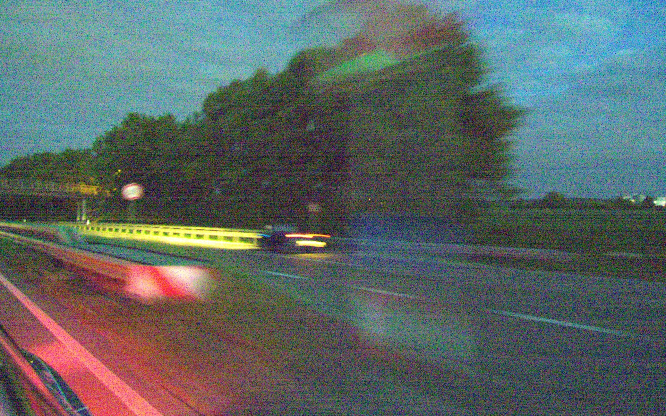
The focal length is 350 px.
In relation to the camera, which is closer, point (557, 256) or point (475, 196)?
point (557, 256)

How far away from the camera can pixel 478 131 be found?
15.9 meters

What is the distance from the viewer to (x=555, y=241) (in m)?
15.6

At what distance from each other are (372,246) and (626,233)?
10.7m

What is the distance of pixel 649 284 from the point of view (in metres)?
9.38

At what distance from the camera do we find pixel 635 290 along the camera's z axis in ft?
27.4

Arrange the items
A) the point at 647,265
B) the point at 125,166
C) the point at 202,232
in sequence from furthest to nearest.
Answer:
the point at 125,166 → the point at 202,232 → the point at 647,265

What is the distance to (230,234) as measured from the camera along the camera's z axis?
2498 cm

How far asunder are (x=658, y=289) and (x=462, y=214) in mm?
9822

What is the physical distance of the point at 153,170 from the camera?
131 ft

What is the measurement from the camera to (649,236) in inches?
552

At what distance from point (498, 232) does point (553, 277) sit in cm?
779

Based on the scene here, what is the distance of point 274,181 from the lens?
27.4 meters

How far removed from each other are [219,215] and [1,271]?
2415cm

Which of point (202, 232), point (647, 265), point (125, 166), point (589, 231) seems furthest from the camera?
point (125, 166)

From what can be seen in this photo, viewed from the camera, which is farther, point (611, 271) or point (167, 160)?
point (167, 160)

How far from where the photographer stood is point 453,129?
14.8 meters

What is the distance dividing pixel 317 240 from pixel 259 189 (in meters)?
15.8

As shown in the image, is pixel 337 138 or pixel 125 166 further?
pixel 125 166

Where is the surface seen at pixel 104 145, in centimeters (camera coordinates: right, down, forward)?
(-3298, -877, 5106)

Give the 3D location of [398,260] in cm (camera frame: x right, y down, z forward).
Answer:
(287, 210, 1403)

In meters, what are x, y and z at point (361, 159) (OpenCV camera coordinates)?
(1.79, -2.41, 18.24)

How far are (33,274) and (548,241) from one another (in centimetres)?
1839
